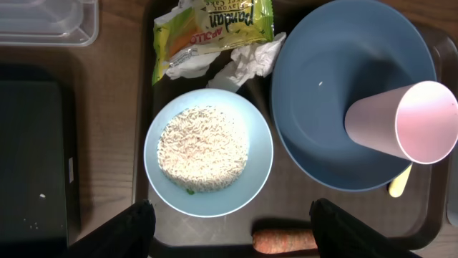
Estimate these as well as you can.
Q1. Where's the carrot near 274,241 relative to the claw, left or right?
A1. right

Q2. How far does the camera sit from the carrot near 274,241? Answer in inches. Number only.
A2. 10.3

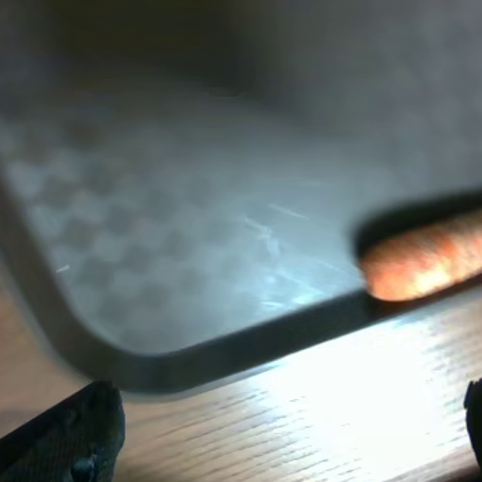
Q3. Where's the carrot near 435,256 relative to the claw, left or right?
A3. right

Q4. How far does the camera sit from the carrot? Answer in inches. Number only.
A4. 7.1

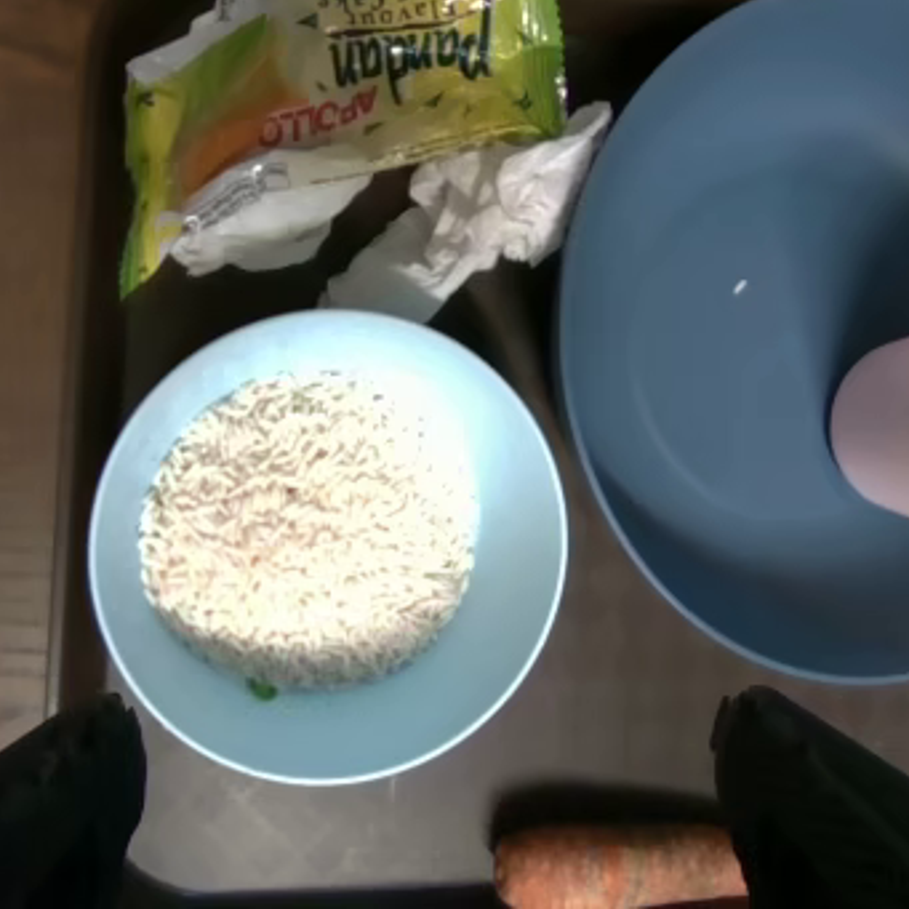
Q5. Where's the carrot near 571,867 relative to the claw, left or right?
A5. right

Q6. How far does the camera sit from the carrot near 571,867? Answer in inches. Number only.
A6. 10.3

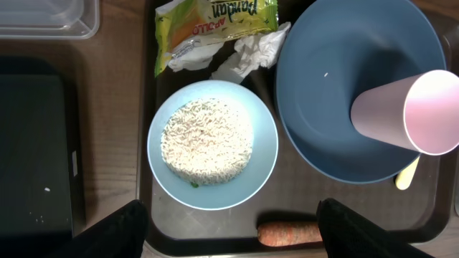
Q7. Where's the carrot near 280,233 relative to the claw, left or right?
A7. right

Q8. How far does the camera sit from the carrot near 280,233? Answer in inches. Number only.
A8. 10.2

